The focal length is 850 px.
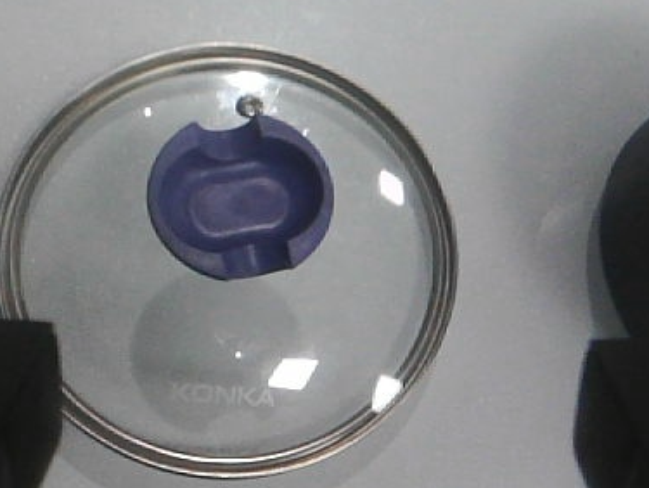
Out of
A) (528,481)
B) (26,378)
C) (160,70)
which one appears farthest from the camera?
(160,70)

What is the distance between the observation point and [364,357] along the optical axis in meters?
0.320

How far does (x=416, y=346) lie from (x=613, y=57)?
0.166 metres

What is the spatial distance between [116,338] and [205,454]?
0.052 metres

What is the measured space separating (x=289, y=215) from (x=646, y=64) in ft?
0.655

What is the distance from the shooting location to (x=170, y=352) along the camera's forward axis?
31.0 centimetres

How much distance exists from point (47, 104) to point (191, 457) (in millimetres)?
147

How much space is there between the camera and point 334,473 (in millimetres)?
305

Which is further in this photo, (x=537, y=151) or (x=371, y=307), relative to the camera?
(x=537, y=151)

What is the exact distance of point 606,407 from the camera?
97mm

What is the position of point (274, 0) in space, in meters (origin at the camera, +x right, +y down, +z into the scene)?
(-0.022, -0.106, 0.364)

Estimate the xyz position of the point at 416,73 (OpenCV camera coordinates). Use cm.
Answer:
(4.0, -7.4, 36.2)

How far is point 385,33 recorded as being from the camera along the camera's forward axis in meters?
0.366

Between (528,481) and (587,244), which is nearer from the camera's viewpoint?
(528,481)

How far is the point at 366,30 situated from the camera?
36.5cm

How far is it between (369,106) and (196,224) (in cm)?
10.7

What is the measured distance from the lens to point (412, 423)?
12.41 inches

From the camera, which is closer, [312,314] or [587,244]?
[312,314]

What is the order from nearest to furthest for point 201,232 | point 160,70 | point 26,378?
point 26,378, point 201,232, point 160,70

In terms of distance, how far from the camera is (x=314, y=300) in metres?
0.324

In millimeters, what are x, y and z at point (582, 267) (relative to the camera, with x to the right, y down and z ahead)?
(104, 9, 344)

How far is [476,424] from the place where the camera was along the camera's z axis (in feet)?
1.044

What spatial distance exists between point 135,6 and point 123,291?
123 mm
